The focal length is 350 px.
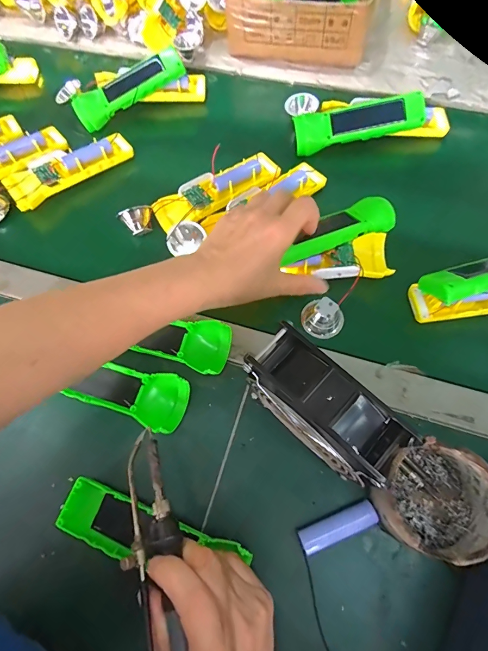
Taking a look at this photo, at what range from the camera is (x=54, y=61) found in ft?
2.285

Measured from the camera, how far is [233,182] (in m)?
0.429

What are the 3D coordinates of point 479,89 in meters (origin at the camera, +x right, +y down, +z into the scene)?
(0.329, -0.331, 0.496)

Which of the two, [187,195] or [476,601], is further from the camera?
[187,195]

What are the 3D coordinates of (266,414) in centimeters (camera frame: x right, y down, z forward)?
(2.1, 8.5, 33.8)

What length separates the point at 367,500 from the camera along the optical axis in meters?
0.297

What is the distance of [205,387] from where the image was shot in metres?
0.350

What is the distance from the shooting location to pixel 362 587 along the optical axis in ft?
0.933

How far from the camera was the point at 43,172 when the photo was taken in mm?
448

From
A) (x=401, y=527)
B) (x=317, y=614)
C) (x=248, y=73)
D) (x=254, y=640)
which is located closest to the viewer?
(x=254, y=640)

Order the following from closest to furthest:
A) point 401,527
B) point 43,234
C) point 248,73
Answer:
point 401,527, point 43,234, point 248,73

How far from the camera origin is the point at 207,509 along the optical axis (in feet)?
1.018

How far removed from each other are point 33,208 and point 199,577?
0.452 m

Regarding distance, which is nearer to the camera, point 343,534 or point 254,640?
point 254,640

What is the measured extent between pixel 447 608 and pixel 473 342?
27.9 cm

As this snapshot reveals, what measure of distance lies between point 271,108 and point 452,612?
2.106 feet

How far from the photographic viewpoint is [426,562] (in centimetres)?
28.9

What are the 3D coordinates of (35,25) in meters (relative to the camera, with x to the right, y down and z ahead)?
(-0.369, -0.530, 0.626)

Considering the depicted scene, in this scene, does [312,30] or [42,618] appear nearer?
[42,618]

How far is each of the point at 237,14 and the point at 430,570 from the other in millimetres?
692

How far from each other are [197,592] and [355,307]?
0.398m

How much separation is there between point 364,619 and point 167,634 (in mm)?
156

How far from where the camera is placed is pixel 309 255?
0.360m
